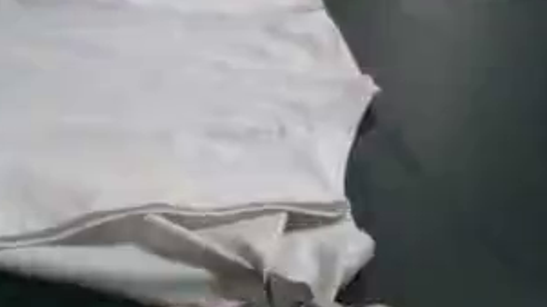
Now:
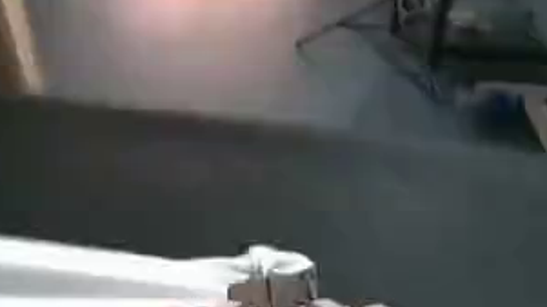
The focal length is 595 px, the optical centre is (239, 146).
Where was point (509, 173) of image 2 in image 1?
[479, 6]
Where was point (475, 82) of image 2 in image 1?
hidden
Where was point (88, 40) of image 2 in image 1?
hidden
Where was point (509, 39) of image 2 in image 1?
hidden
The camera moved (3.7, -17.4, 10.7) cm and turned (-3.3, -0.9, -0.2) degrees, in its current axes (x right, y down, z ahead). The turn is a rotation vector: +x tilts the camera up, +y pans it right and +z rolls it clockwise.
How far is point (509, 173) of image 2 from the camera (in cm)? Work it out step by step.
Match in image 1: (479, 6)
Lens distortion: small
With the camera's turn undone = (479, 6) rotated by (3.3, 0.9, 0.2) degrees = (494, -31)
Parallax in y = -31 - 173 = -204 px
Pixels from centre = -31 - 146 = -177 px
Depth = (focal length × move down - pixels from centre × move ahead) / parallax = (595 × (-17.4) - (-177) × 10.7) / (-204) = (-10353 - (-1893.9)) / (-204) = -8459.1 / (-204) = 41.5 cm
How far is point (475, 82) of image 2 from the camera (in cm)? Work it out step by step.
Match in image 1: hidden, so can't triangulate
Estimated depth ≈ 213.1 cm
